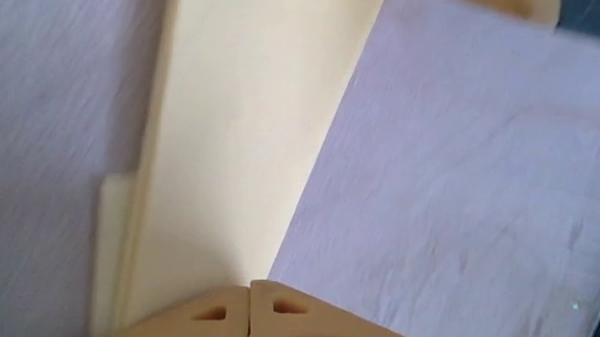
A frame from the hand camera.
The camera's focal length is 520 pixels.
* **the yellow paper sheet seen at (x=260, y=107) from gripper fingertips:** 3.6 cm.
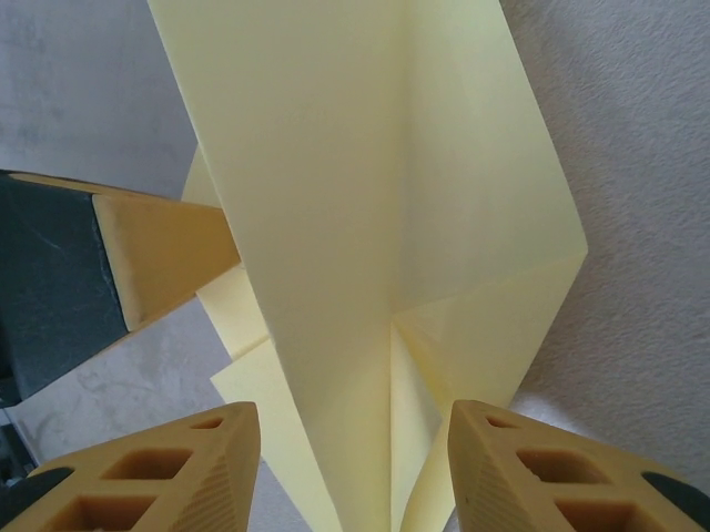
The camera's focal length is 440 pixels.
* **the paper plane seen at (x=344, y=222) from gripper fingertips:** 5.0 cm.
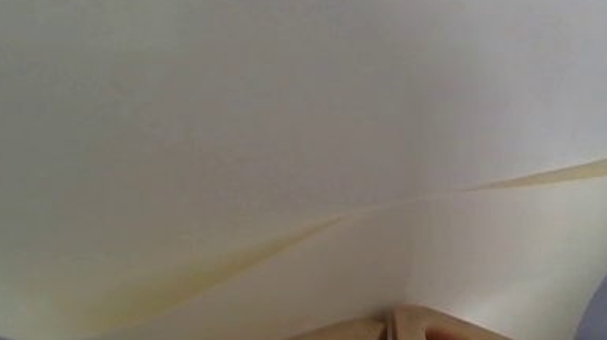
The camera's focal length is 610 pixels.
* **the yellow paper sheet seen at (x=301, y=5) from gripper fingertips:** 5.6 cm.
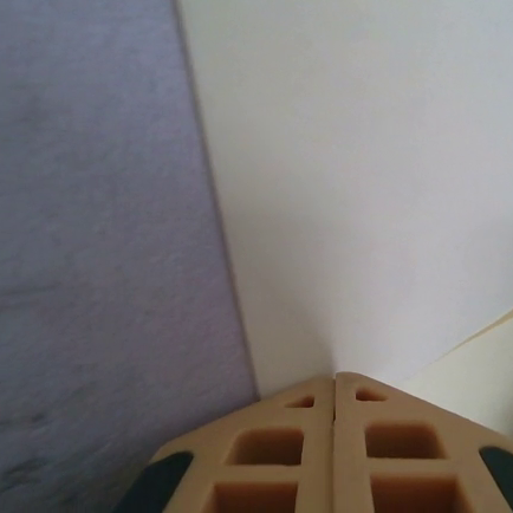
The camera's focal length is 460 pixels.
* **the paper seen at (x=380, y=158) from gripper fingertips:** 4.8 cm.
